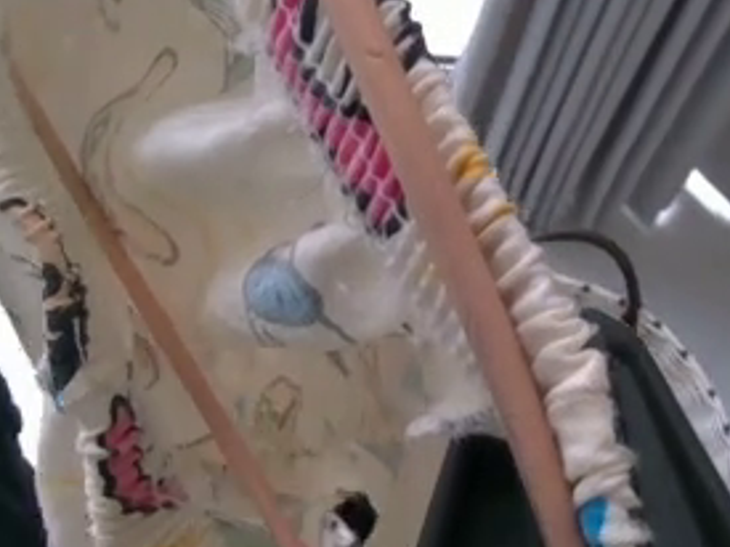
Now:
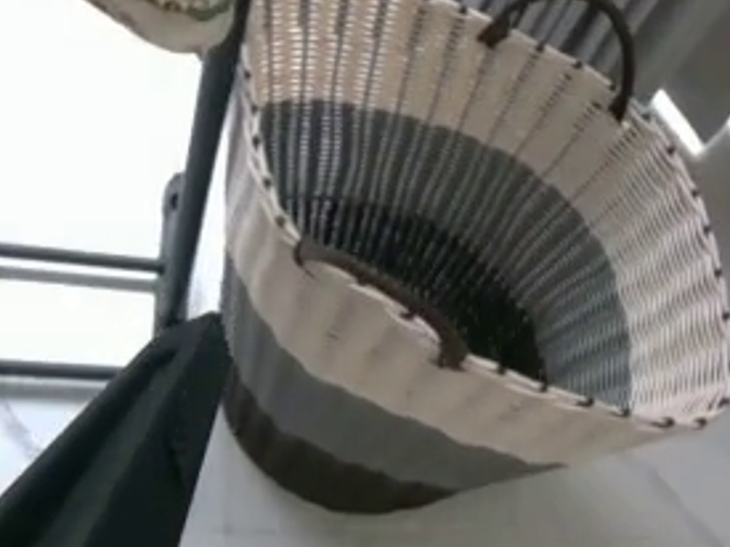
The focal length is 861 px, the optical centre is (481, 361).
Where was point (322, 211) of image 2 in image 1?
hidden
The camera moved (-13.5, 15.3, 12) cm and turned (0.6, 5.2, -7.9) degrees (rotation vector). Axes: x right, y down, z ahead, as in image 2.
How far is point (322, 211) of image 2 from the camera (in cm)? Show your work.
Match in image 1: hidden, so can't triangulate
Depth ≈ 115.6 cm
